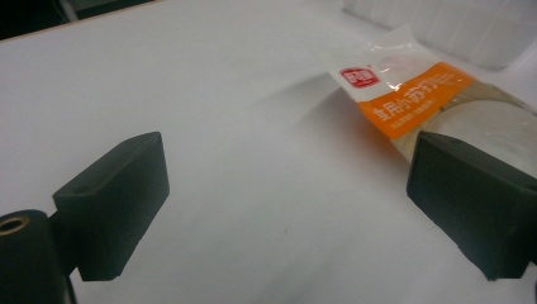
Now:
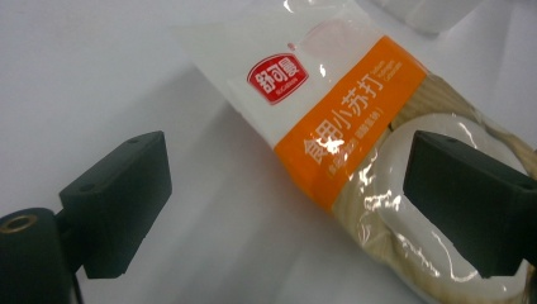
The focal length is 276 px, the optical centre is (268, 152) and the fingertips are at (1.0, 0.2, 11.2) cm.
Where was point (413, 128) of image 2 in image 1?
[461, 109]
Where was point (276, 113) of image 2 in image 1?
[358, 92]
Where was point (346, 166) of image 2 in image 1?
[404, 126]
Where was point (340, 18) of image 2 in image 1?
[407, 54]
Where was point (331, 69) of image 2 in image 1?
[397, 77]
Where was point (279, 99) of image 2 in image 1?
[359, 87]
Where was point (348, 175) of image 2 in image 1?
[406, 131]
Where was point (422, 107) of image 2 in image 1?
[469, 97]
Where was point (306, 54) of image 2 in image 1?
[379, 70]
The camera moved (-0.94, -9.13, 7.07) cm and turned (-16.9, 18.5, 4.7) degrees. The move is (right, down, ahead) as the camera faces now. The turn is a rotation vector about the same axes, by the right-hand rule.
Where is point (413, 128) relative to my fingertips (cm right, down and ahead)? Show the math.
In image 1: (461, 109)
Lens distortion: small
Without the rotation = (461, 109) rotated by (16.9, -18.5, -4.7) degrees = (354, 21)
Disparity in y = 21 - 128 = -107 px
Pixels from centre = 21 - 152 = -131 px
Depth = (focal length × move down - pixels from centre × move ahead) / disparity = (276 × (-9.13) - (-131) × 7.07) / (-107) = (-2519.88 - (-926.17)) / (-107) = -1593.71 / (-107) = 14.9 cm
Right of the camera = (x - centre x) × depth / focal length = (413 - 268) × 14.9 / 276 = 7.8 cm
Down from the camera = (y - centre y) × depth / focal length = (128 - 152) × 14.9 / 276 = -1.3 cm
From the fingertips = (right, down, depth) - fingertips = (7.8, -1.3, 14.9) - (1.0, 0.2, 11.2) = (6.8, -1.5, 3.7) cm
If I closed now, would that point be between the fingertips? no
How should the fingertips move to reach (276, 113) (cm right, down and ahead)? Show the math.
In image 1: (358, 92)
Lens distortion: small
Without the rotation = (358, 92) rotated by (16.9, -18.5, -4.7) degrees = (261, -1)
Disparity in y = -1 - 113 = -114 px
Pixels from centre = -1 - 152 = -153 px
Depth = (focal length × move down - pixels from centre × move ahead) / disparity = (276 × (-9.13) - (-153) × 7.07) / (-114) = (-2519.88 - (-1081.71)) / (-114) = -1438.17 / (-114) = 12.6 cm
Right of the camera = (x - centre x) × depth / focal length = (276 - 268) × 12.6 / 276 = 0.4 cm
Down from the camera = (y - centre y) × depth / focal length = (113 - 152) × 12.6 / 276 = -1.8 cm
From the fingertips = (right, down, depth) - fingertips = (0.4, -1.8, 12.6) - (1.0, 0.2, 11.2) = (-0.6, -2.0, 1.4) cm
If I closed now, would that point be between the fingertips? no
